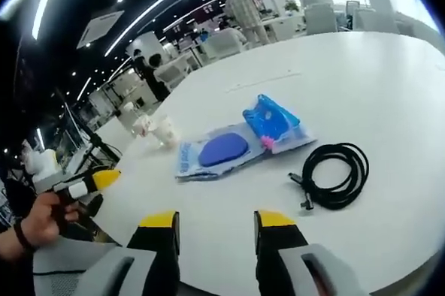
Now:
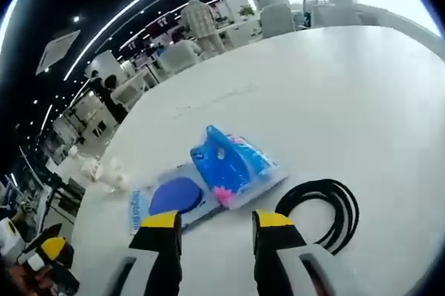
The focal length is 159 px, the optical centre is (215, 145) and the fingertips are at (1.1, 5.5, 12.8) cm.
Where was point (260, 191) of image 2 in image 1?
[295, 144]
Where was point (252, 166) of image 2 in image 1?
[292, 122]
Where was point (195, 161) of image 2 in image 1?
[246, 119]
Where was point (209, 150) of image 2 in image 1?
[258, 112]
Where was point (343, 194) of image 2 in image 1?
[357, 157]
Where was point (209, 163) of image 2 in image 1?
[258, 121]
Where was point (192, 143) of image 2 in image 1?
[244, 107]
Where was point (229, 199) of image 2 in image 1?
[273, 144]
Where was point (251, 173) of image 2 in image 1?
[291, 126]
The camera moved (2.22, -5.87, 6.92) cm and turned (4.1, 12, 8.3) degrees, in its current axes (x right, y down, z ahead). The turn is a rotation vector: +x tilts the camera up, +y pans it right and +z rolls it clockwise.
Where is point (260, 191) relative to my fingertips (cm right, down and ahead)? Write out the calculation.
Match in image 1: (295, 144)
Lens distortion: too large to triangulate
Depth by eye ≈ 18.8 cm
Right of the camera ≈ 5.6 cm
Down from the camera ≈ 5.7 cm
From the fingertips = (right, down, depth) - fingertips = (5.6, 5.7, 18.8) - (1.1, 5.5, 12.8) = (4.5, 0.2, 6.0) cm
Between the fingers? no
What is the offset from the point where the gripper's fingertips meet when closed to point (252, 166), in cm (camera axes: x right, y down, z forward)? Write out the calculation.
Match in image 1: (292, 122)
Lens distortion: too large to triangulate
Depth by eye ≈ 18.8 cm
Right of the camera = (x - centre x) × depth / focal length = (252 - 215) × 18.8 / 159 = 4.4 cm
Down from the camera = (y - centre y) × depth / focal length = (166 - 145) × 18.8 / 159 = 2.5 cm
From the fingertips = (right, down, depth) - fingertips = (4.4, 2.5, 18.8) - (1.1, 5.5, 12.8) = (3.3, -3.0, 6.0) cm
Between the fingers? no
